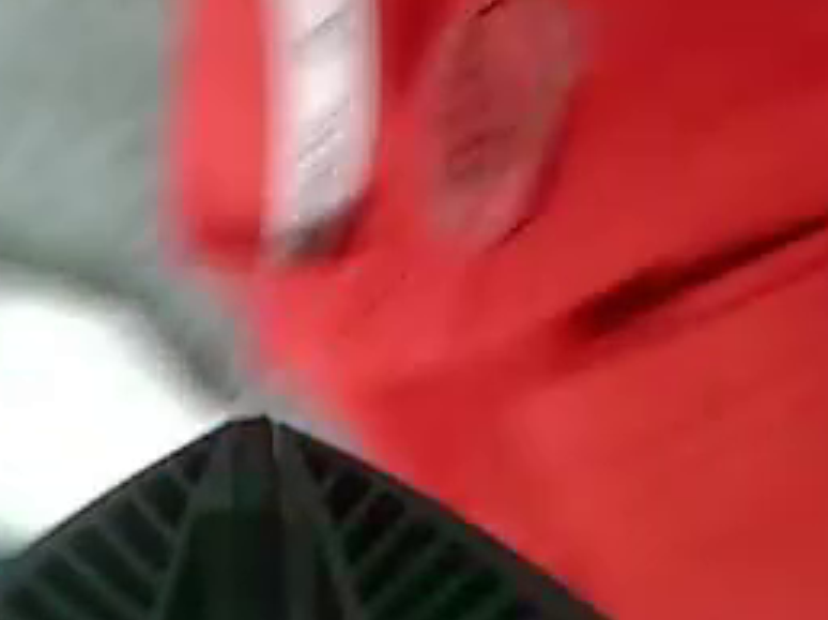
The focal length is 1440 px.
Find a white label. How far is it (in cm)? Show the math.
Location: (316, 40)
Endpoints: (266, 40), (375, 37)
Apparent size = √((375 - 266)² + (40 - 37)²) = 109 px
Actual size ≈ 1.5 cm
Depth = focal length · actual size / apparent size = 1440 · 1.5 / 109 = 19.8 cm
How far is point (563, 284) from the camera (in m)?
0.20
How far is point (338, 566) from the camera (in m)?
0.11
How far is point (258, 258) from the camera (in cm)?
20.5
